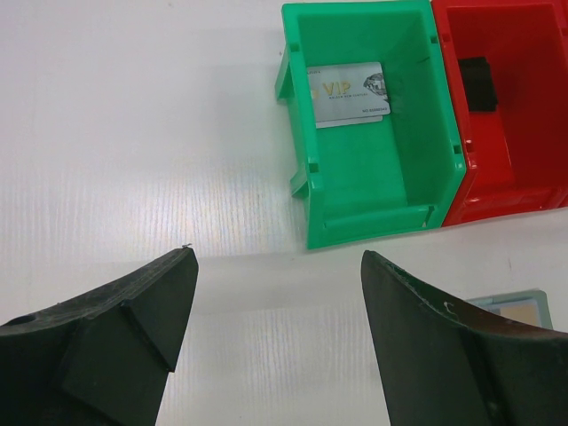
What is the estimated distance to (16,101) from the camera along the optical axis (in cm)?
28.8

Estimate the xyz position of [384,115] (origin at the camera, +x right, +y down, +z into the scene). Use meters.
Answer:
(0.094, -0.097, 0.336)

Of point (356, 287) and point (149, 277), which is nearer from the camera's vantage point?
point (149, 277)

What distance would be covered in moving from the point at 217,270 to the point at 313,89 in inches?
7.38

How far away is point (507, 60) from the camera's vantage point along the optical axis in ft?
1.106

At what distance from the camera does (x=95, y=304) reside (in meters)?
0.084

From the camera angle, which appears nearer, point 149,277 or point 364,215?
point 149,277

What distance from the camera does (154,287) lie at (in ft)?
0.341

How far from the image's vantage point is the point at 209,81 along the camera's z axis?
0.315 metres

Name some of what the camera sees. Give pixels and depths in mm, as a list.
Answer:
- silver-grey card (348, 93): 329 mm
- green bin (373, 191): 326 mm

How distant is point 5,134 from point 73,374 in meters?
0.307

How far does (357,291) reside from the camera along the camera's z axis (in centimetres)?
31.5

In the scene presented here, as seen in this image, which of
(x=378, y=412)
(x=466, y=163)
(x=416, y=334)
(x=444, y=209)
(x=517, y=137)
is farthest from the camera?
(x=517, y=137)

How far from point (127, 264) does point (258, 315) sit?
0.118 metres

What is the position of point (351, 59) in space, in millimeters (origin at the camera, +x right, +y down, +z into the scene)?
(60, -147, 325)

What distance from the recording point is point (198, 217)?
30.1 cm

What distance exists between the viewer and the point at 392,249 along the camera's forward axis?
32.5cm
